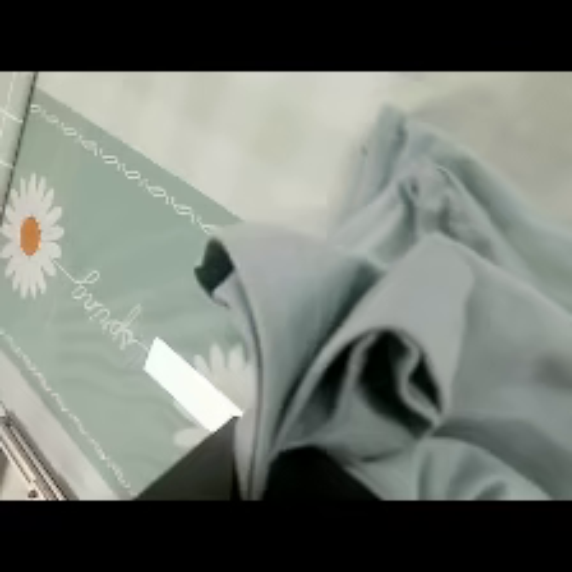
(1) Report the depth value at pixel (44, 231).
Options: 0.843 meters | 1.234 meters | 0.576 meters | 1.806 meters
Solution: 0.576 meters
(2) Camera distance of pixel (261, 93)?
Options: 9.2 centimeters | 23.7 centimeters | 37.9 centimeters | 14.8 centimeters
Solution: 37.9 centimeters
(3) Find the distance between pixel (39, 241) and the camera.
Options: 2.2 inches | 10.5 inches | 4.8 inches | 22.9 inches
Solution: 22.9 inches
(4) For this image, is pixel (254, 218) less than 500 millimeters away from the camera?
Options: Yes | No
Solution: Yes
